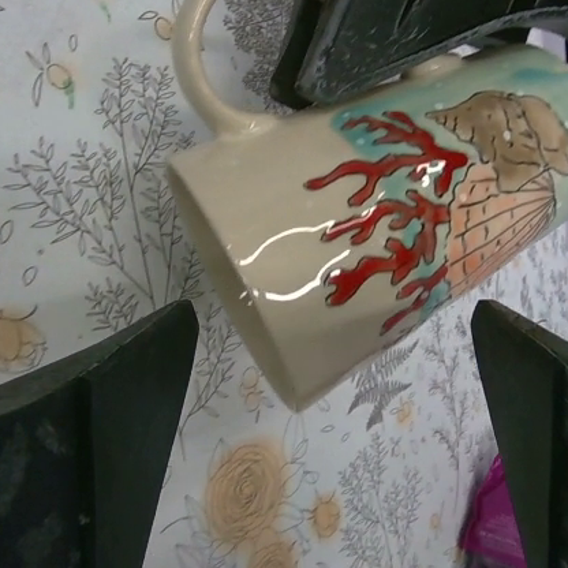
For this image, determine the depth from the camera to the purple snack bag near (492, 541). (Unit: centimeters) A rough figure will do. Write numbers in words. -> thirty-four centimetres
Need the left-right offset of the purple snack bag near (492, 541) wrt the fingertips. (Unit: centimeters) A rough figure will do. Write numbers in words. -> right by ten centimetres
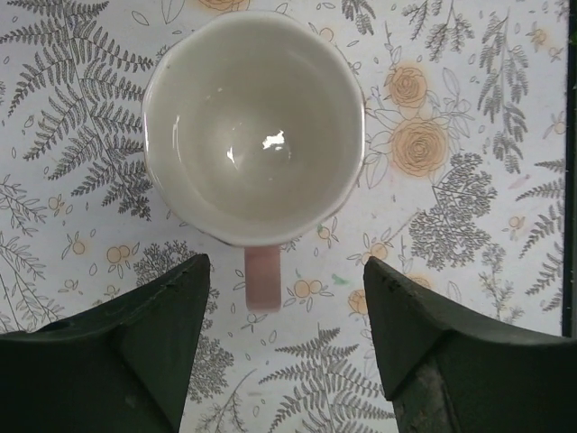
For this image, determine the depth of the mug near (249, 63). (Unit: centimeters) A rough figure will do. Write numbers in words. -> thirteen centimetres
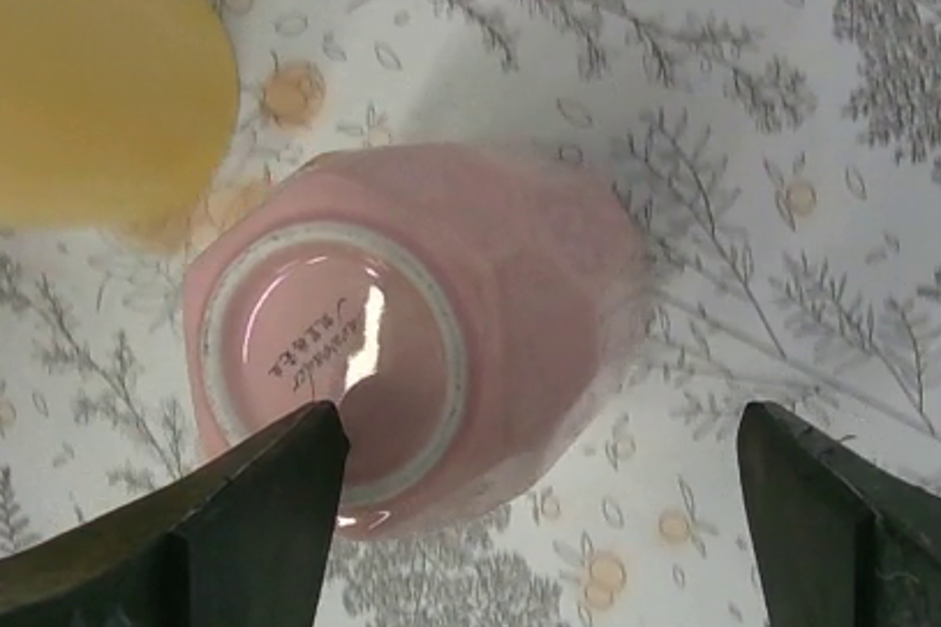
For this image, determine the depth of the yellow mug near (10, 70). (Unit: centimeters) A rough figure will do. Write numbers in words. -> nineteen centimetres
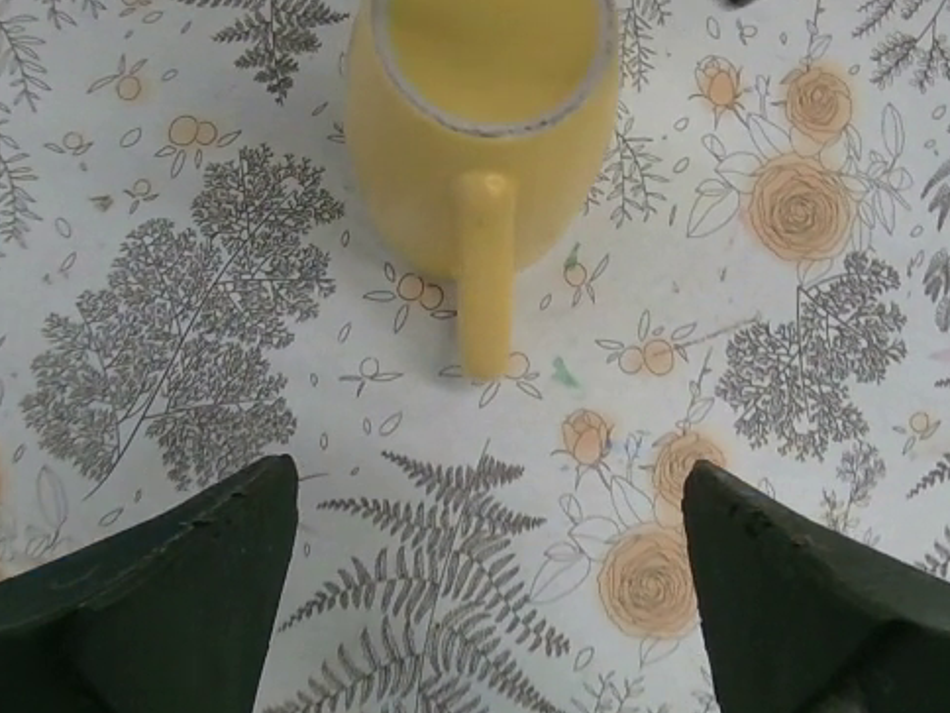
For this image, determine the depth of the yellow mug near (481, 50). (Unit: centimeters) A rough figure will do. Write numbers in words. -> seventeen centimetres
